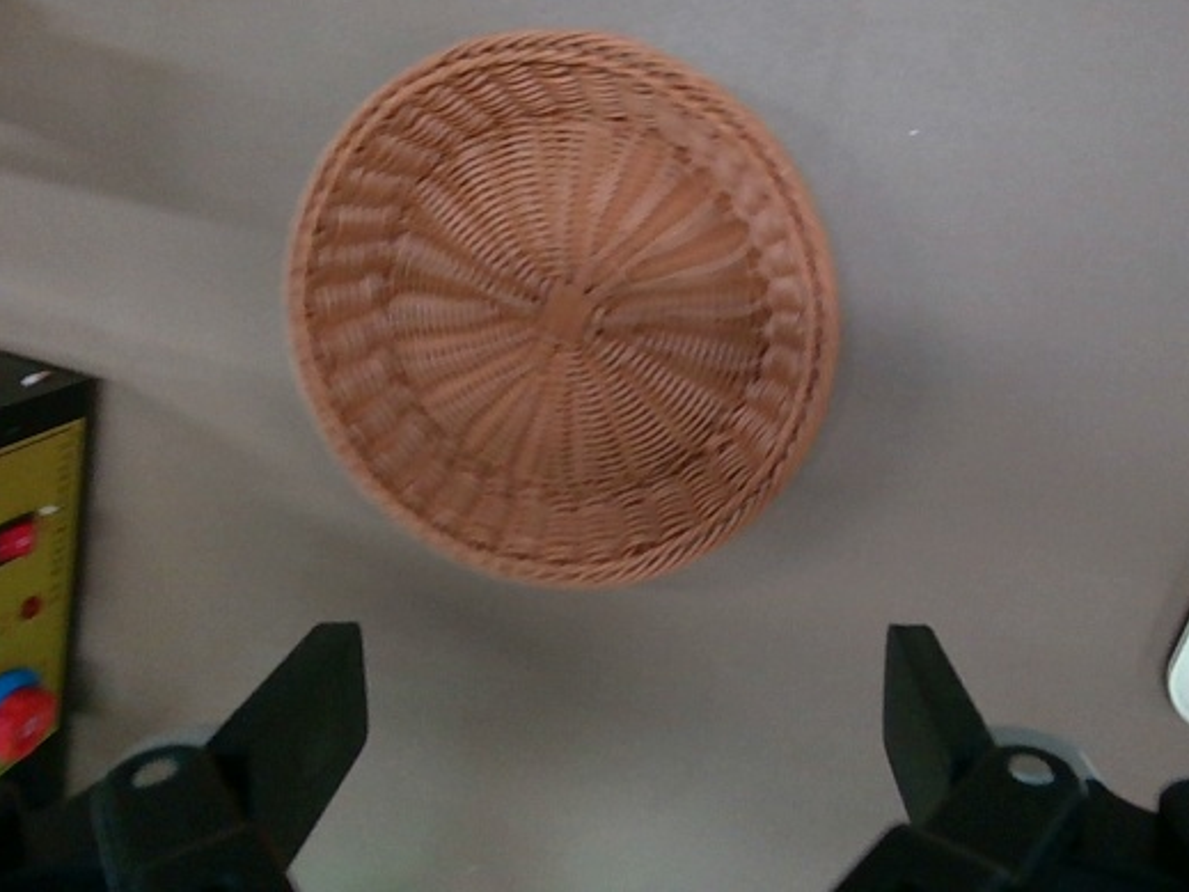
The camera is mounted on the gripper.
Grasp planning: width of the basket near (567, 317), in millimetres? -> 288 millimetres
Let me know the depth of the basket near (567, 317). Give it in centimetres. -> About 50.0 centimetres.
